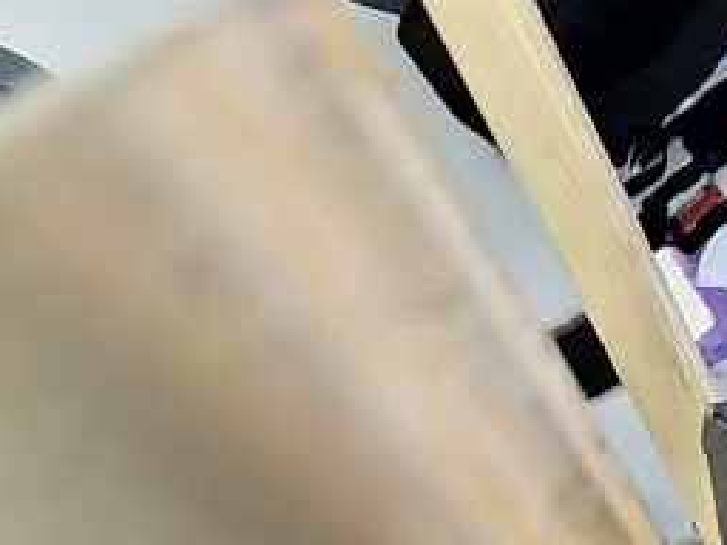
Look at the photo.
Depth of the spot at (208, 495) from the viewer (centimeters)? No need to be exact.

5 cm

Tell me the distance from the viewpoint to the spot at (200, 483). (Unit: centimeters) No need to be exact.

5 cm

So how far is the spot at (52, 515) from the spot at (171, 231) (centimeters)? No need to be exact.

2 cm

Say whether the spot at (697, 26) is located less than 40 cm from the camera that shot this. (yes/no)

no

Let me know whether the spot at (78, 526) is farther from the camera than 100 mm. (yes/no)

no

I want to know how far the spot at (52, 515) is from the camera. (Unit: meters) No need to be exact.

0.05 m

